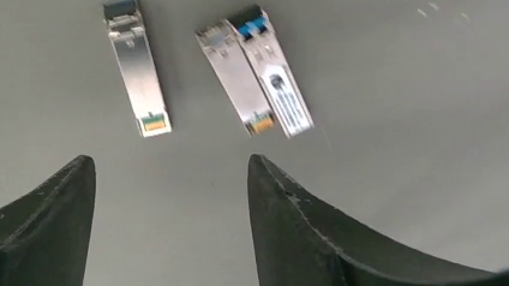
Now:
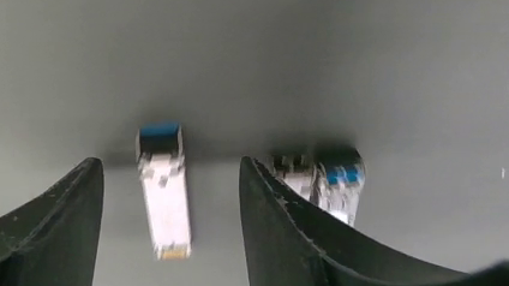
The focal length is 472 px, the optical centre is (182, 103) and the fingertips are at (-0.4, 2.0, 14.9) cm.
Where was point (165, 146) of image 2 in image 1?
[125, 11]
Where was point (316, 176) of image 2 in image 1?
[234, 35]
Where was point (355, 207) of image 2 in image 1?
[282, 53]
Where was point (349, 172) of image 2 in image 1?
[257, 23]
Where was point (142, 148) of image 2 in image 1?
[106, 15]
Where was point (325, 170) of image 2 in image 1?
[236, 28]
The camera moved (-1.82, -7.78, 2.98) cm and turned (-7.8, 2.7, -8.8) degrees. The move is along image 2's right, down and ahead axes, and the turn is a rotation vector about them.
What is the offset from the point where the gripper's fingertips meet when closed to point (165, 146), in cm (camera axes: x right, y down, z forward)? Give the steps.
In image 1: (125, 11)
Lens distortion: small
Without the rotation = (125, 11) rotated by (7.8, -2.7, 8.8) degrees = (120, -68)
Parallax in y = -68 - 146 = -214 px
Pixels from centre = -68 - 103 = -171 px
Depth = (focal length * move down - pixels from centre * move ahead) / parallax = (472 * (-7.78) - (-171) * 2.98) / (-214) = (-3672.16 - (-509.58)) / (-214) = -3162.58 / (-214) = 14.8 cm
Right of the camera = (x - centre x) * depth / focal length = (165 - 182) * 14.8 / 472 = -0.5 cm
Down from the camera = (y - centre y) * depth / focal length = (146 - 103) * 14.8 / 472 = 1.3 cm
From the fingertips = (right, down, depth) - fingertips = (-0.5, 1.3, 14.8) - (-0.4, 2.0, 14.9) = (-0.1, -0.7, -0.1) cm
If I closed now, would that point be between the fingertips? yes
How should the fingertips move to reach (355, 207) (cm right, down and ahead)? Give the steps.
In image 1: (282, 53)
Lens distortion: small
Without the rotation = (282, 53) rotated by (7.8, -2.7, 8.8) degrees = (272, 2)
Parallax in y = 2 - 207 = -205 px
Pixels from centre = 2 - 103 = -101 px
Depth = (focal length * move down - pixels from centre * move ahead) / parallax = (472 * (-7.78) - (-101) * 2.98) / (-205) = (-3672.16 - (-300.98)) / (-205) = -3371.18 / (-205) = 16.4 cm
Right of the camera = (x - centre x) * depth / focal length = (355 - 182) * 16.4 / 472 = 6.0 cm
Down from the camera = (y - centre y) * depth / focal length = (207 - 103) * 16.4 / 472 = 3.6 cm
From the fingertips = (right, down, depth) - fingertips = (6.0, 3.6, 16.4) - (-0.4, 2.0, 14.9) = (6.4, 1.6, 1.5) cm
If I closed now, would that point be between the fingertips? no
